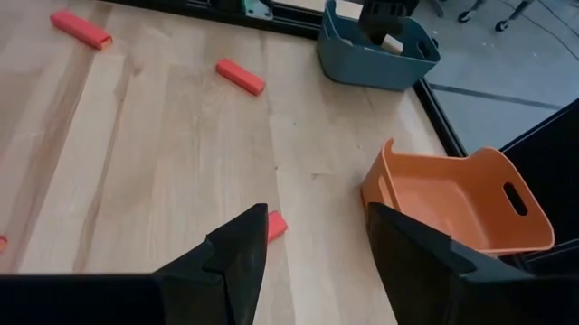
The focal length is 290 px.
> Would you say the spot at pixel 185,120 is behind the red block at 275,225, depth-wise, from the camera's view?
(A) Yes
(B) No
(A) Yes
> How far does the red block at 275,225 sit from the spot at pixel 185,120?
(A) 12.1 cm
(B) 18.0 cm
(B) 18.0 cm
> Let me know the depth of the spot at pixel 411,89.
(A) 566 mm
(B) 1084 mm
(A) 566 mm
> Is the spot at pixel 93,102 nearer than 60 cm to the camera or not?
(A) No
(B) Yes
(B) Yes
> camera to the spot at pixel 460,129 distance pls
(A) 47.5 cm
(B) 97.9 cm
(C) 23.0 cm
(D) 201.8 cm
(D) 201.8 cm
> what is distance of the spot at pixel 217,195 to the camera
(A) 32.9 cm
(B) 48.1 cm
(A) 32.9 cm
